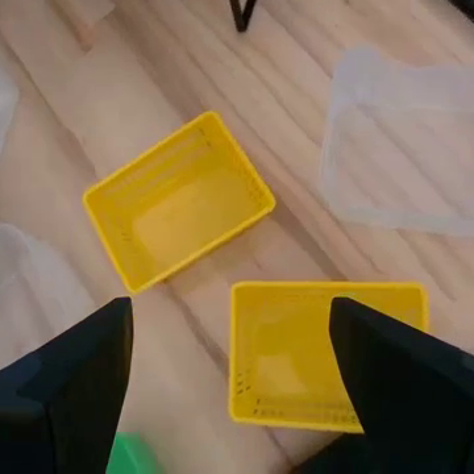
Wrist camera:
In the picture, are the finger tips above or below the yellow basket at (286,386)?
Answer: above
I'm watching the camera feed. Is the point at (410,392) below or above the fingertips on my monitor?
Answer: below
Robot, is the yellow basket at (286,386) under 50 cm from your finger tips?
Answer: yes
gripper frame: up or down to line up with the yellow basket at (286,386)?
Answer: down
